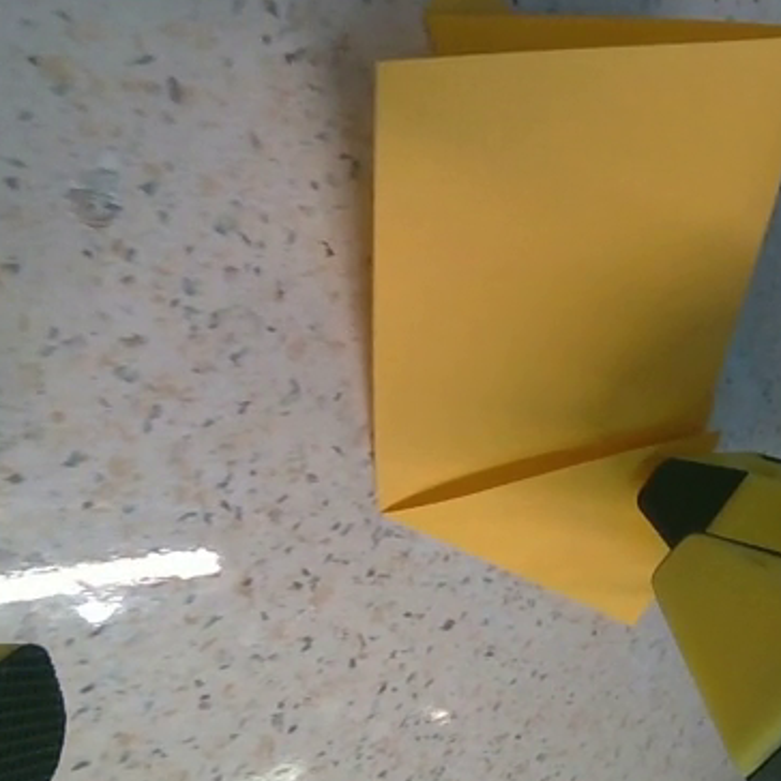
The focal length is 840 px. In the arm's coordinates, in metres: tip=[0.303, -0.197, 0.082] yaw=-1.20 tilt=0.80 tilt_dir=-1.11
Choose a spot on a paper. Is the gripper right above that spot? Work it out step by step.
Paper: pixel (580, 170)
Where the gripper would land: (152, 466)
Gap right in the picture: about 0.078 m
Gap up in the picture: about 0.043 m
Picture right, in the arm's axes = (cos(yaw), sin(yaw)) = (cos(-1.20), sin(-1.20)) = (0.362, -0.932)
Picture up, in the arm's axes = (-sin(yaw), cos(yaw)) = (0.932, 0.362)
Move = gap right * picture right + gap up * picture up = 0.078 * (0.362, -0.932) + 0.043 * (0.932, 0.362) = (0.068, -0.057) m
Goal = tip + move = (0.303, -0.197) + (0.068, -0.057) = (0.371, -0.254) m
Distance to move = sqrt(0.068^2 + (-0.057)^2) = 0.089 m
Lined up (within 0.02 m)? 0.089 >= 0.02, so no
